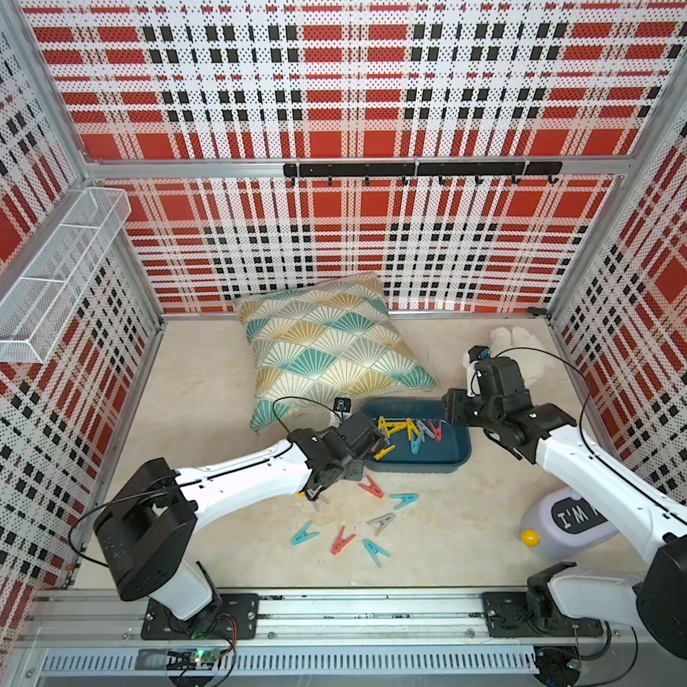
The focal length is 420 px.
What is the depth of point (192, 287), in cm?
122.4
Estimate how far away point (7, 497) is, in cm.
71.7
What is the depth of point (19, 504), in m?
0.74
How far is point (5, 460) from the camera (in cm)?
71.4
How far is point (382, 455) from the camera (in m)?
0.95
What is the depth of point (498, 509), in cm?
89.1
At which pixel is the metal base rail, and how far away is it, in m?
(307, 639), 0.736 m
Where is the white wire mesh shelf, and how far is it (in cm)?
(30, 321), 70.6 cm
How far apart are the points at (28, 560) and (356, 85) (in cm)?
107.8
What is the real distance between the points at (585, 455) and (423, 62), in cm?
73.1
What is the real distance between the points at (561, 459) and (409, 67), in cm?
73.5
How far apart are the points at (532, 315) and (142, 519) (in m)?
1.18
